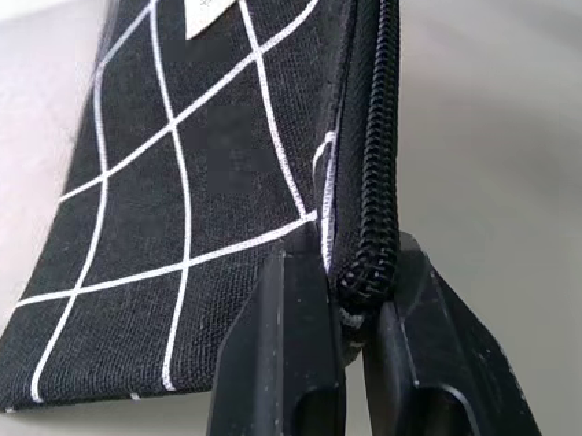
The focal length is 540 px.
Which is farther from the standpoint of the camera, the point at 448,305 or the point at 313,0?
the point at 313,0

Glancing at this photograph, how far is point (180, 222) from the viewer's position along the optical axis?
0.460 ft

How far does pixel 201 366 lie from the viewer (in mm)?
111

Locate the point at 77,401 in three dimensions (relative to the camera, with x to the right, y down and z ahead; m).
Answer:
(-0.050, 0.043, 0.127)

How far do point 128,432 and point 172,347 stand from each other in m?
0.037

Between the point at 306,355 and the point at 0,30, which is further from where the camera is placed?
the point at 0,30

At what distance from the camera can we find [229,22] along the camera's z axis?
156 mm

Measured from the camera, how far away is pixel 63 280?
0.509ft

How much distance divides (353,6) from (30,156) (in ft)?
0.441

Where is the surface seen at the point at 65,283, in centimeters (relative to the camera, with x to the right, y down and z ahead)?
(-6.4, 1.9, 15.4)

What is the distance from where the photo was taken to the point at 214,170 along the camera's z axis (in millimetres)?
138

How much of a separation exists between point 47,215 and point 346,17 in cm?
12.1

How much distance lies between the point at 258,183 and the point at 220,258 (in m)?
0.019

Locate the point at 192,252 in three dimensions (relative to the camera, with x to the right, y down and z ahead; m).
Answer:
(-0.024, 0.008, 0.131)

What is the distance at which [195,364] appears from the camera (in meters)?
0.112

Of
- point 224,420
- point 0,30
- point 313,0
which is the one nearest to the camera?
point 224,420

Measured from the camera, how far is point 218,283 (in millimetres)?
120

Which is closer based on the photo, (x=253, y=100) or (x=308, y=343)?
(x=308, y=343)

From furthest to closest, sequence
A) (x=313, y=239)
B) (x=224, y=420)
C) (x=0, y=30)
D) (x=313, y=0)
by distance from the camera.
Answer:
(x=0, y=30)
(x=313, y=0)
(x=313, y=239)
(x=224, y=420)

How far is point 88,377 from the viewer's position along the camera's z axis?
0.414 feet

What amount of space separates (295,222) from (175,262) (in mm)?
42

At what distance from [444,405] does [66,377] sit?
99 millimetres

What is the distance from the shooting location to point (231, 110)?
14.1 cm
